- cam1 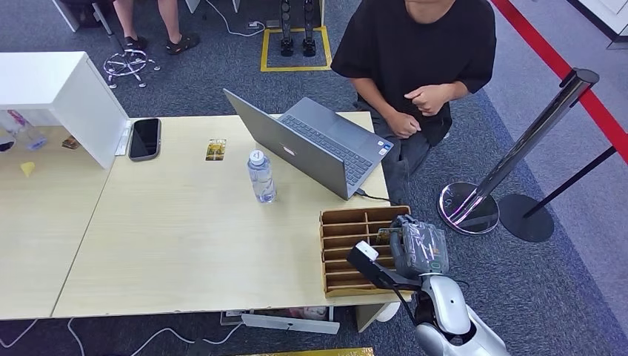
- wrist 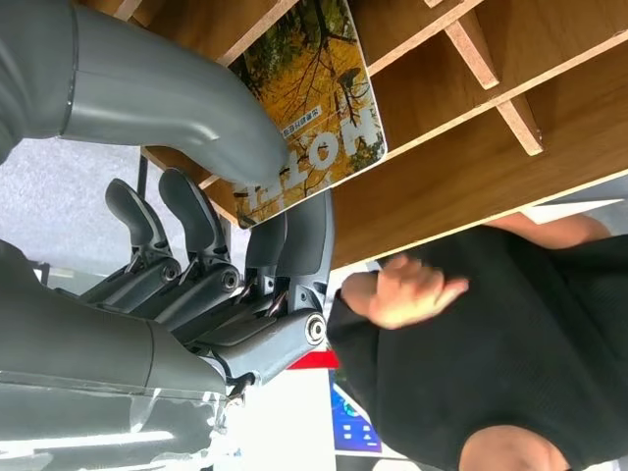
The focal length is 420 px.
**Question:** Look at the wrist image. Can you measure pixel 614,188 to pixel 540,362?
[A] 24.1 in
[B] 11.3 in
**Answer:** B

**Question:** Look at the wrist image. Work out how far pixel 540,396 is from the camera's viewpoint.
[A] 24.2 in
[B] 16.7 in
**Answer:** A

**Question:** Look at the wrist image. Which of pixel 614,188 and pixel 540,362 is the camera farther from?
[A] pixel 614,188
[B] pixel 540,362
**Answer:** B

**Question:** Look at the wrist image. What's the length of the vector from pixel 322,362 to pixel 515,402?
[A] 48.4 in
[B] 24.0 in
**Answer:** B

